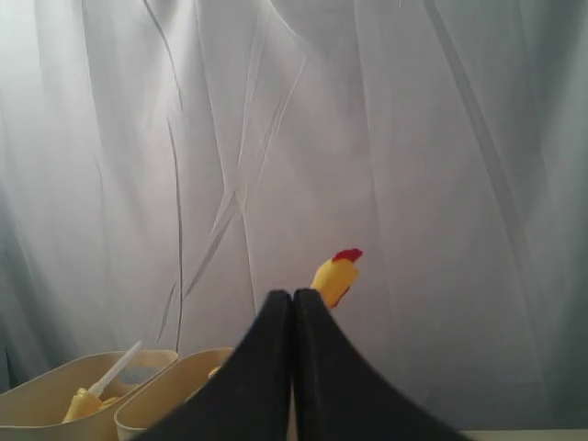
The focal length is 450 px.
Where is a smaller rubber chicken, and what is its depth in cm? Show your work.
Pixel: (337, 273)
Endpoints: (324, 263), (351, 284)
Size in pixels = sqrt((351 - 324)^2 + (284 - 263)^2) = 34 px
Actual size: about 3.8 cm
Depth = focal length * actual size / size in pixels = 450 * 3.8 / 34 = 50.3 cm
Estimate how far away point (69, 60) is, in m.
0.944
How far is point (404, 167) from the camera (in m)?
0.770
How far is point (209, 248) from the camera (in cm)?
87.6
